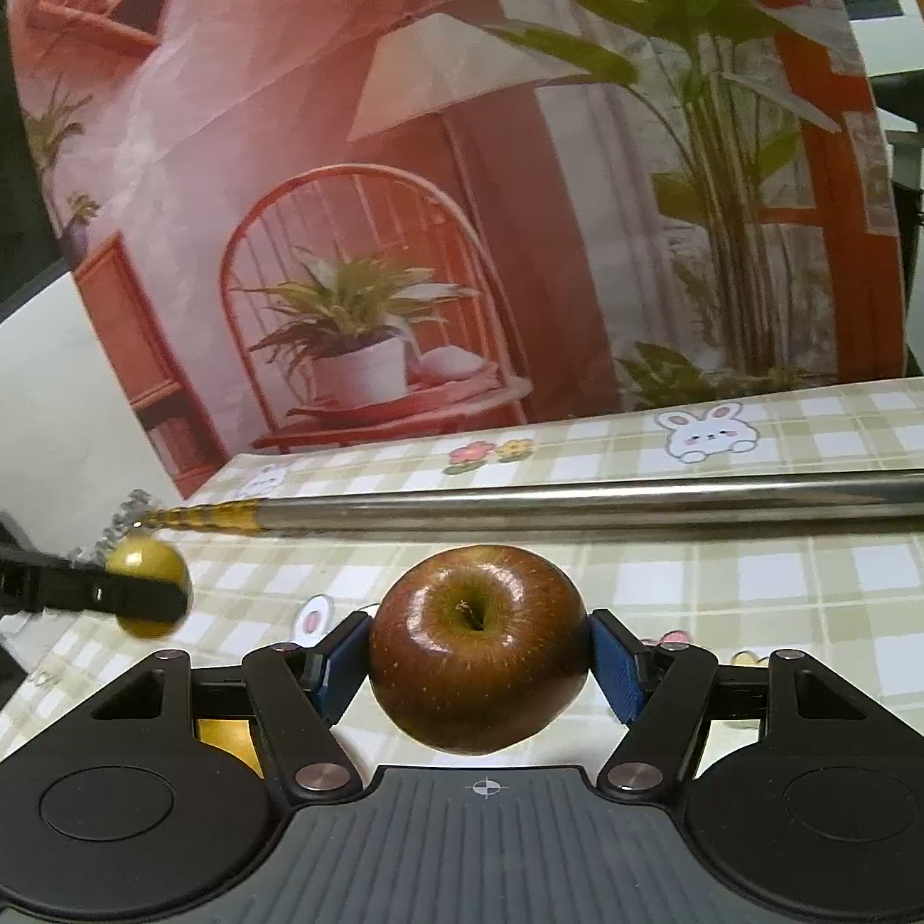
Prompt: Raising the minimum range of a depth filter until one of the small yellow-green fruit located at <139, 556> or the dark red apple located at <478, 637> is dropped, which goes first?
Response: the dark red apple

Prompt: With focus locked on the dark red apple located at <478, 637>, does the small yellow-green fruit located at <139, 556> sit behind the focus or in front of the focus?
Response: behind the focus

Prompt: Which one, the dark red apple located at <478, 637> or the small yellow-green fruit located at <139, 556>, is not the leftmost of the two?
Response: the dark red apple

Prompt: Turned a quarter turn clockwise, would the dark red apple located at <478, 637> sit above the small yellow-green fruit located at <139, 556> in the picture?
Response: no

